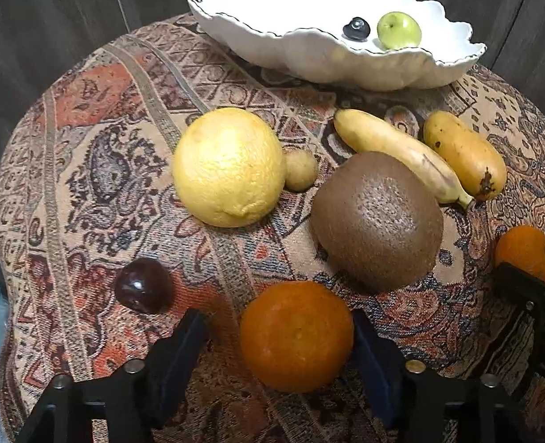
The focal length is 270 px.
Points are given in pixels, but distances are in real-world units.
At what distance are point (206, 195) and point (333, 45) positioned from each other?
0.364 ft

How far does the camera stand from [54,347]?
107mm

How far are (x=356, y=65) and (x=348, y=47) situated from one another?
19mm

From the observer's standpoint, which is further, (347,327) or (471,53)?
(471,53)

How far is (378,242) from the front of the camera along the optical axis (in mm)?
99

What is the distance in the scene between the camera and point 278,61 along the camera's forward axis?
0.170 metres

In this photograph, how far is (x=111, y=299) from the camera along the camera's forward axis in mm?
123

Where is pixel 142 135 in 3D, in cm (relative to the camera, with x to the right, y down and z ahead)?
(-9.6, -6.6, 17.9)

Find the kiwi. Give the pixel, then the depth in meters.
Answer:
(377, 220), 0.099 meters

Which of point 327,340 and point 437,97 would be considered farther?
point 437,97

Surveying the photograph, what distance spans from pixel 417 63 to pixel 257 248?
15.0 centimetres

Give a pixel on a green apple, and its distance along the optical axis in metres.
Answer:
(399, 29), 0.198 metres

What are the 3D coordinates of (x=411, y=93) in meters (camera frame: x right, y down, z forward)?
(0.125, -0.119, 0.205)

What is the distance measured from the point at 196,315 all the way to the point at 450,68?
0.218 metres

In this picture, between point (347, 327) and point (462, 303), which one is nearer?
point (347, 327)

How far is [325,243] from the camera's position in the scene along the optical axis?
11.5 centimetres

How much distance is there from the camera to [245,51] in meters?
0.168

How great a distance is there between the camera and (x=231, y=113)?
0.391ft

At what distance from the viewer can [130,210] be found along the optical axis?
0.147m
